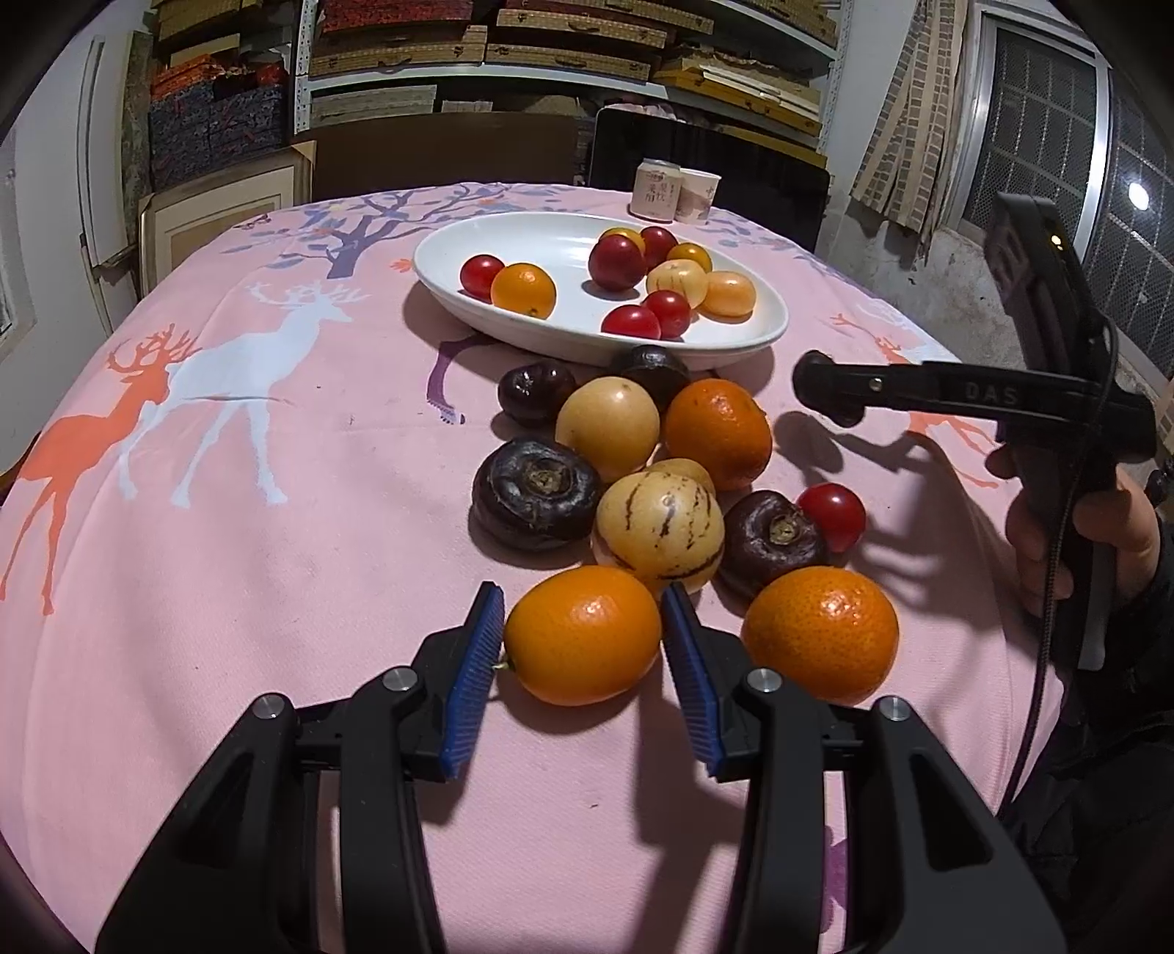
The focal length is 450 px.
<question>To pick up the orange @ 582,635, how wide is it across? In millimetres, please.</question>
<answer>39 millimetres</answer>
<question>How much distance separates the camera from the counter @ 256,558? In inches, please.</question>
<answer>4.9 inches</answer>
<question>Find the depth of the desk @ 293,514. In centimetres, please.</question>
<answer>14.1 centimetres</answer>
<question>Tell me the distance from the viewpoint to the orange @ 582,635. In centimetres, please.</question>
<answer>9.7 centimetres</answer>
